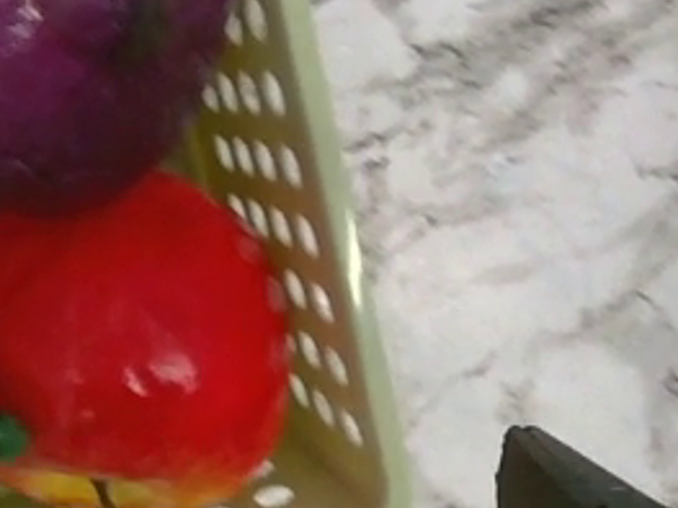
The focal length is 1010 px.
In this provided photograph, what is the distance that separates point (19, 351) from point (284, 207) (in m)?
0.06

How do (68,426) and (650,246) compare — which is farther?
(650,246)

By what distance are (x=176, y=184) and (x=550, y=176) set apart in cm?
13.6

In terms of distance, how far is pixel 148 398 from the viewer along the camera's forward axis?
0.623ft

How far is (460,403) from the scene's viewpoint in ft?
1.02

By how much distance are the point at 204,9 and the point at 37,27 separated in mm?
35

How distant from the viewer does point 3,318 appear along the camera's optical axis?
0.635 feet

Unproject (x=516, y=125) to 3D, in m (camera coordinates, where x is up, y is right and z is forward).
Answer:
(0.037, 0.051, 0.302)

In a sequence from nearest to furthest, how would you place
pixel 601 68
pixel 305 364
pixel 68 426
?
pixel 68 426 < pixel 305 364 < pixel 601 68

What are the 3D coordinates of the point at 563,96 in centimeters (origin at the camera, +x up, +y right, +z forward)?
(4.6, 6.5, 30.6)

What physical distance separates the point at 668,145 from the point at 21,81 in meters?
0.22

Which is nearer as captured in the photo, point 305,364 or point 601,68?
point 305,364

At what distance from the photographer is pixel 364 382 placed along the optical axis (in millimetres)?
206

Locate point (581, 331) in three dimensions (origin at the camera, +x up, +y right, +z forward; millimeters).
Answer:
(-25, 75, 321)

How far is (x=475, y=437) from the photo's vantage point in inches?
12.37

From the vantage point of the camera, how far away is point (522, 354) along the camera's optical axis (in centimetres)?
31.5

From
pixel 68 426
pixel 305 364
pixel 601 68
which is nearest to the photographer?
pixel 68 426

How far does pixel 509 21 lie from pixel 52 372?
0.566 feet

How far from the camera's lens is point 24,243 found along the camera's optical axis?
201 mm

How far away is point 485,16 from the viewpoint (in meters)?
0.29

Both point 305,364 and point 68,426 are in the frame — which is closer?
point 68,426

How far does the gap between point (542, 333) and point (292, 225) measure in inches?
5.09

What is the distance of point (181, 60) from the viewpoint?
0.593 ft
